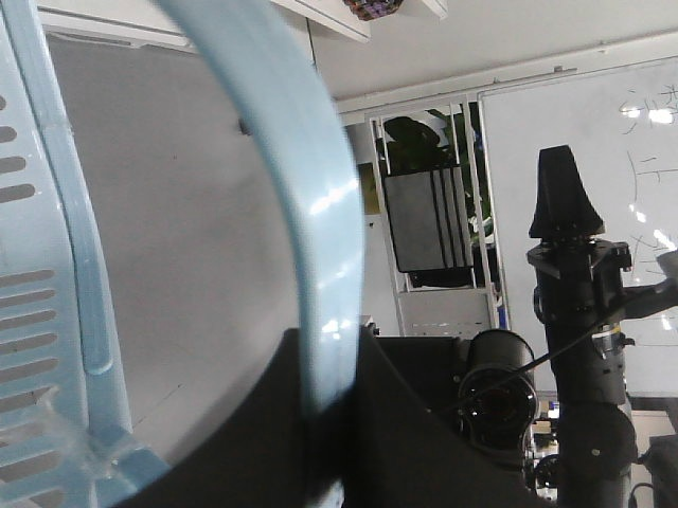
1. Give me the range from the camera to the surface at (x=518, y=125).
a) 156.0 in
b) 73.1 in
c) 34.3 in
b)
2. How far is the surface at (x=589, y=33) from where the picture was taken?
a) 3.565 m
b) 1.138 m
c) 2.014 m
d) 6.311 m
c)
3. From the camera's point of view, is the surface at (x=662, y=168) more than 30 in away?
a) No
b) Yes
b)
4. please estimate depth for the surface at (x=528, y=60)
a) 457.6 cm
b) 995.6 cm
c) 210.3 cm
c)
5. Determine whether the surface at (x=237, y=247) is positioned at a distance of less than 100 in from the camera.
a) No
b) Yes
b)
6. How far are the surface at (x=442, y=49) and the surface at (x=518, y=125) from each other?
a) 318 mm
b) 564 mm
b)
